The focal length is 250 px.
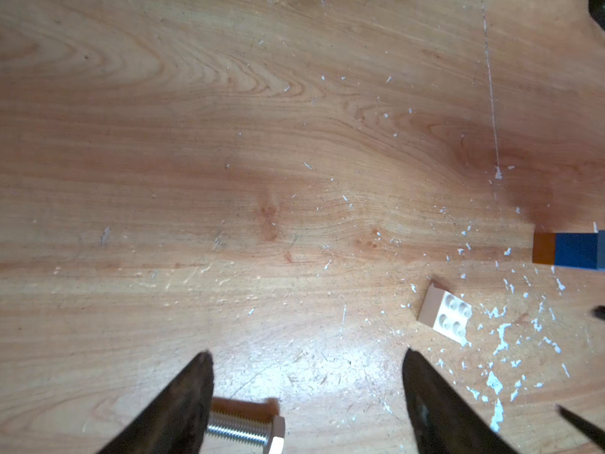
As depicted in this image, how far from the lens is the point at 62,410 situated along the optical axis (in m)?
0.15

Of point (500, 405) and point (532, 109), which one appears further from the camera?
point (532, 109)

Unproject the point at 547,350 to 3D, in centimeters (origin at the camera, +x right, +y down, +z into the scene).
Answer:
(26.9, 12.7, 28.0)

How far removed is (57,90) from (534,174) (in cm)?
43.0

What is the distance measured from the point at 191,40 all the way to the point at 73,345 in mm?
201

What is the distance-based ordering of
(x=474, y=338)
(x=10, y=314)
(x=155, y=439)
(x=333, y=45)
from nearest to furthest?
(x=155, y=439) < (x=10, y=314) < (x=333, y=45) < (x=474, y=338)

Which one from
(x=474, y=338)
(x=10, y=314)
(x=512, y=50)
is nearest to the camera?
(x=10, y=314)

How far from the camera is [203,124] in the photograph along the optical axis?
180 millimetres

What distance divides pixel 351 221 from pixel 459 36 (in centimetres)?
21.7

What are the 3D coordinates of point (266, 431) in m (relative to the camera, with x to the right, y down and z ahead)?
(-0.025, 0.129, 0.176)

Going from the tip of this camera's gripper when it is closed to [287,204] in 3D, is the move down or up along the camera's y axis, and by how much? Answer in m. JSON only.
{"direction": "up", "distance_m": 0.065}

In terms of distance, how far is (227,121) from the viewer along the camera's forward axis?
18.5 cm

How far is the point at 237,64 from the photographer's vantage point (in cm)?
18.7

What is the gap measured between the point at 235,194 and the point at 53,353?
0.14 meters

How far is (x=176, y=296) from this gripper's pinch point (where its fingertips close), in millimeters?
115

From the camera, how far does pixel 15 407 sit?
0.15 m

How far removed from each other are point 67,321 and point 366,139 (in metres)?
0.24

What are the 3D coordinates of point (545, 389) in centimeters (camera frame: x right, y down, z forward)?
(26.4, 16.5, 27.8)

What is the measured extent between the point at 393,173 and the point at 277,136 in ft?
0.35

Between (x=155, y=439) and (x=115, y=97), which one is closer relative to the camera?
(x=155, y=439)

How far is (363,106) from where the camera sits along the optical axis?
218mm

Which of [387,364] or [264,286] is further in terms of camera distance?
[387,364]

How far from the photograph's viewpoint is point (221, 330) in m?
0.18

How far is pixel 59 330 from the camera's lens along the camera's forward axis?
154mm

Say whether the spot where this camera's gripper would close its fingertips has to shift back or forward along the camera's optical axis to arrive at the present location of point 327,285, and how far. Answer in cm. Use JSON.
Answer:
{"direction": "forward", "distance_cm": 10.9}

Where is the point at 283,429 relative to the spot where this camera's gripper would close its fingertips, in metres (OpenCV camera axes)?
(-0.014, 0.081, 0.080)

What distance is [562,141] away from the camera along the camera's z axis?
29.8 centimetres
